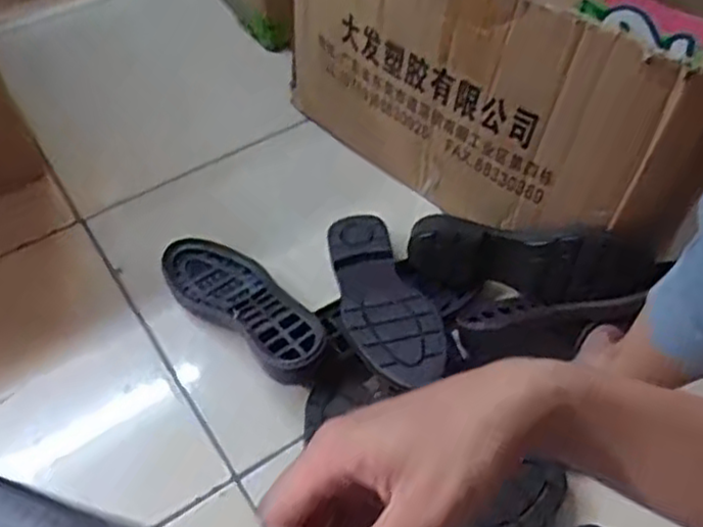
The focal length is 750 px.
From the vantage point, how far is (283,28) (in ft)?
3.824

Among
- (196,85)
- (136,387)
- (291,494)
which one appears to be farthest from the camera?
(196,85)

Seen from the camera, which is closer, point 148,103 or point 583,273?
point 583,273

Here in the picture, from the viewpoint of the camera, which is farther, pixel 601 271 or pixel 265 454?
pixel 601 271

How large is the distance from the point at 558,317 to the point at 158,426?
1.531 ft

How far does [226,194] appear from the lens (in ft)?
3.833

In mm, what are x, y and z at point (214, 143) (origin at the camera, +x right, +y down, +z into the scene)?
(-267, -233, 1462)

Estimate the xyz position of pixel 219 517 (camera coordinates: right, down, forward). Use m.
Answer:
(-0.135, 0.259, 0.769)

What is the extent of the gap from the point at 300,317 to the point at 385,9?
1.181 feet

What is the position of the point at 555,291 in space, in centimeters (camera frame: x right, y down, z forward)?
(24.5, 3.4, 90.4)

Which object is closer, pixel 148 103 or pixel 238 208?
pixel 238 208

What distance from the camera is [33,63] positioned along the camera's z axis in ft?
4.854

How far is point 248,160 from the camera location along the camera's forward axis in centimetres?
115.2

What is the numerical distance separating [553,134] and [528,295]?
20.7 centimetres

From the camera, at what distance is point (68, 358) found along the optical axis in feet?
2.969

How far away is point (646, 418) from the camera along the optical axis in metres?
0.309

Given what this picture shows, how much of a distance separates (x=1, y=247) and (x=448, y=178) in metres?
0.573

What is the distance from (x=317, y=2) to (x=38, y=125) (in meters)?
0.840

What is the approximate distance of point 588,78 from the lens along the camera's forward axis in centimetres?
77.6

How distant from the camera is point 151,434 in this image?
2.752 ft

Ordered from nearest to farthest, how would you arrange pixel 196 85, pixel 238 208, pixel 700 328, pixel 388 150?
pixel 700 328
pixel 388 150
pixel 238 208
pixel 196 85

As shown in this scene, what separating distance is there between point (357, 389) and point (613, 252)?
337mm

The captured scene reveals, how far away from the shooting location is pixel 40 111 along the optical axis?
1519 mm
